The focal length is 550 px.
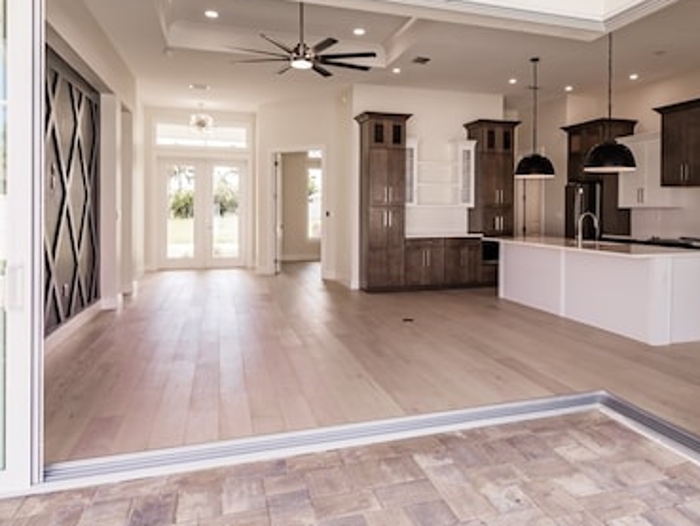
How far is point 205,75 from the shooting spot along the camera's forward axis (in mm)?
8368

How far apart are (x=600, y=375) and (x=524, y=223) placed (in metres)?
6.48

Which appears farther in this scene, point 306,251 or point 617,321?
point 306,251

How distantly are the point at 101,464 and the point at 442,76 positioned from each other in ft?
21.5

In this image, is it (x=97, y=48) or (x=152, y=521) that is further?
(x=97, y=48)

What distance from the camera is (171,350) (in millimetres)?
5230

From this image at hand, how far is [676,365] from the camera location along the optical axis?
4260 mm

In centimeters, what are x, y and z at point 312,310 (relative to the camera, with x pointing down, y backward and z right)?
(57, -703, -42)

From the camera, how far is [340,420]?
11.1 ft

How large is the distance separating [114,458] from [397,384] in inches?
71.9

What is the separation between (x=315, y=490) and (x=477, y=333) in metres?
3.19

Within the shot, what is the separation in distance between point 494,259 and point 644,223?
2426 millimetres

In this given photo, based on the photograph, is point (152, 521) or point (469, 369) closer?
point (152, 521)

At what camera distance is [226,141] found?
38.5 ft

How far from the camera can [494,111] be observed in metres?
9.07

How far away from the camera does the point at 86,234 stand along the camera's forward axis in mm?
6823

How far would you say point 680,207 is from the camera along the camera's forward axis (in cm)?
743

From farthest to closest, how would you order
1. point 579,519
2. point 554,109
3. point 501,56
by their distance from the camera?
point 554,109 > point 501,56 > point 579,519

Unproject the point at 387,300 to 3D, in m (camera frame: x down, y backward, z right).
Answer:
(0.50, -7.66, 0.57)

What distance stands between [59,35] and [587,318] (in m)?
5.64

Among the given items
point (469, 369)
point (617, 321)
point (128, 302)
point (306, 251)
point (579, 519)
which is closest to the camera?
point (579, 519)

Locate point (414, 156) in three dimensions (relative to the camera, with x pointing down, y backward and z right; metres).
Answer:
(-1.71, -8.62, 1.06)

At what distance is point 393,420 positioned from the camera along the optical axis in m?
3.36
